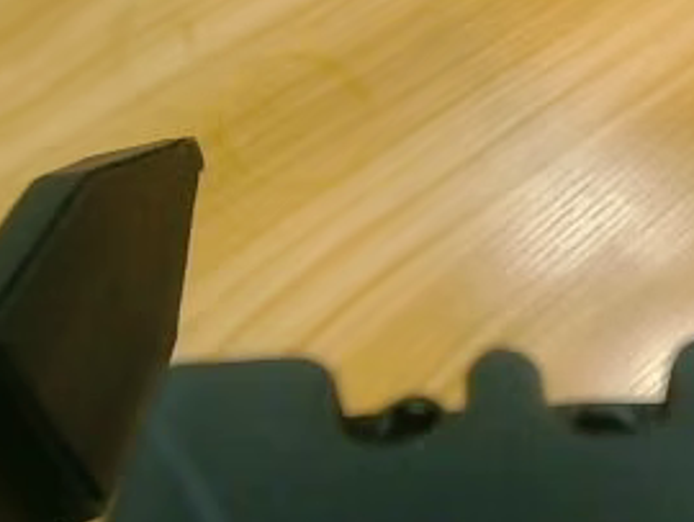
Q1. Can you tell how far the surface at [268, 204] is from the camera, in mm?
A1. 314

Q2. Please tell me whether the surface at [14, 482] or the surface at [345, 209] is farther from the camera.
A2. surface at [345, 209]

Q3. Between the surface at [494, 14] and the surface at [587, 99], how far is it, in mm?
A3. 57

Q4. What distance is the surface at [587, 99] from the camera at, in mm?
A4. 329

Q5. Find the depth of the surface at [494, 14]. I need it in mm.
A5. 333

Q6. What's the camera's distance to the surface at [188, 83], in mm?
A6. 320

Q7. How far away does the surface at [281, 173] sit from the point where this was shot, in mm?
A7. 316

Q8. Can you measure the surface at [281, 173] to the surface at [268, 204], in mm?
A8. 14

